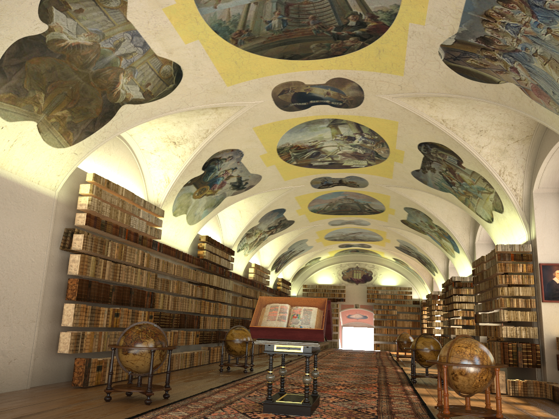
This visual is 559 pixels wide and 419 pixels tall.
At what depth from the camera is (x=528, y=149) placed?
1266 centimetres

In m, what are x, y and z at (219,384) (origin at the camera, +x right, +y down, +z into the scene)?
(-1.47, 4.05, 11.83)

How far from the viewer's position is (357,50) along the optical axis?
10597mm

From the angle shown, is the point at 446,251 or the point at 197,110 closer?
the point at 197,110

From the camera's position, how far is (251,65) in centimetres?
1128

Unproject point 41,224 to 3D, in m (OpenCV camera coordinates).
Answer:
(-5.08, 0.11, 10.32)

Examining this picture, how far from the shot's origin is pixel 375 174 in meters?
18.7

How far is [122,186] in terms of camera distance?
12493mm

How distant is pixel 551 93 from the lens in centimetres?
875

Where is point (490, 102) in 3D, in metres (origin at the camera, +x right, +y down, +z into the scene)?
(4.53, -2.51, 10.38)

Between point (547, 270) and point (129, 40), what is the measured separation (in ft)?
37.4

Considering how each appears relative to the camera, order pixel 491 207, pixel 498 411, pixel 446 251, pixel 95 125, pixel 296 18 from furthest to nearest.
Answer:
pixel 446 251 → pixel 491 207 → pixel 95 125 → pixel 296 18 → pixel 498 411

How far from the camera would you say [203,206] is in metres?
17.7

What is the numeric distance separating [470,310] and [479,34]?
15260 mm

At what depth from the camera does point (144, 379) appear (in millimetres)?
12326

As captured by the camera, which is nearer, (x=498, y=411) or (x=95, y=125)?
(x=498, y=411)

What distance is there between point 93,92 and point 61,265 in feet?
13.2

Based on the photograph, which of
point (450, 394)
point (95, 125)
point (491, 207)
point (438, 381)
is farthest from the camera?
point (491, 207)

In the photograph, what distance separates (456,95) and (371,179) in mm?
8542

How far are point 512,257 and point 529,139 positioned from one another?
3096 mm

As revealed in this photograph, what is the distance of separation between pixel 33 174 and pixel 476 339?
1768 cm

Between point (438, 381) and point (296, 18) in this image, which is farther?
point (296, 18)

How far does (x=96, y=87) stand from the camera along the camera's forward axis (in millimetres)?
10003
